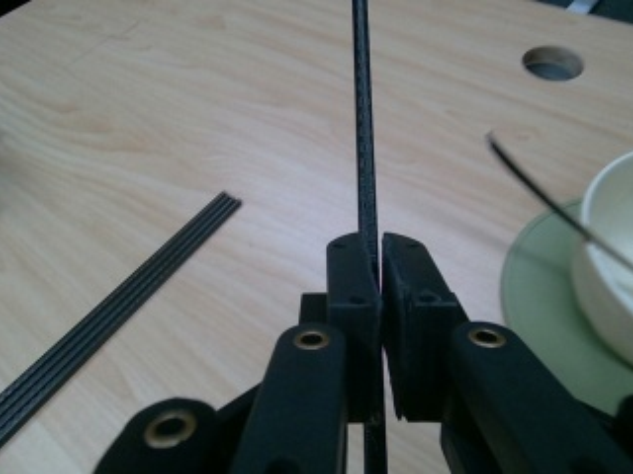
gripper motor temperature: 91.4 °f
**Depth reading at point [101, 249], in inches? Roughly is fine. Digits only.**
12

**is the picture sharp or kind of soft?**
a bit soft and grainy

**How far is the white ceramic bowl seen at [626, 307] from where the picture was taken, in inches? Roughly is fine. Digits only.**
6

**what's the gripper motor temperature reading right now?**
the gripper motor is reading 91.4 °f.

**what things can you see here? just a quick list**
black sticks, white bowl, green saucer, wooden table, black gripper

**what is the distance from camera to point [0, 289] minus the distance to the pale green round saucer seen at [541, 297]
(in inches) Roughly is fine. Digits only.**
2

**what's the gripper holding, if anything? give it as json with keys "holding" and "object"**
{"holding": true, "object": "thin black stick"}

